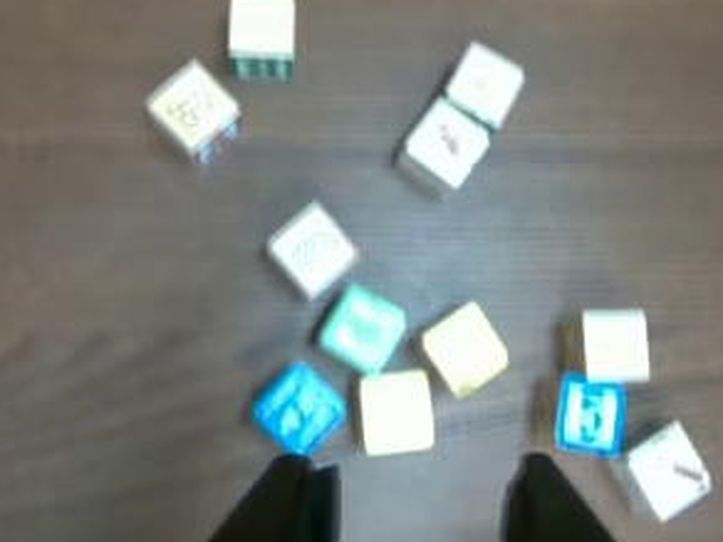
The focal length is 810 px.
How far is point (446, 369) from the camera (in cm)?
35.3
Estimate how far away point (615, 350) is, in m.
0.366
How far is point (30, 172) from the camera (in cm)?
37.2
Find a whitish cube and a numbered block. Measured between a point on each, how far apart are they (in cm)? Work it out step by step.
Whitish cube: at (486, 77), depth ≈ 38.1 cm
Numbered block: at (300, 409), depth ≈ 33.9 cm
Gap in the image plane ≈ 16.9 cm
Depth gap = 38.1 - 33.9 = 4.2 cm
Distance = √(gap in the image plane² + depth gap²) = √(16.9² + 4.2²) = 17.4 cm
